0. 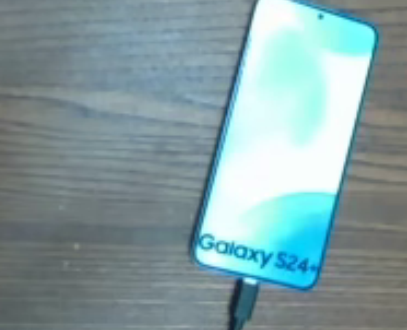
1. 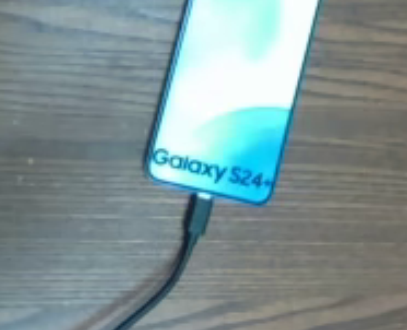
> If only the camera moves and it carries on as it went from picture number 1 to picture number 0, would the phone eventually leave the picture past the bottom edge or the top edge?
the bottom edge
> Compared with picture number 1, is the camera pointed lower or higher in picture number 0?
higher
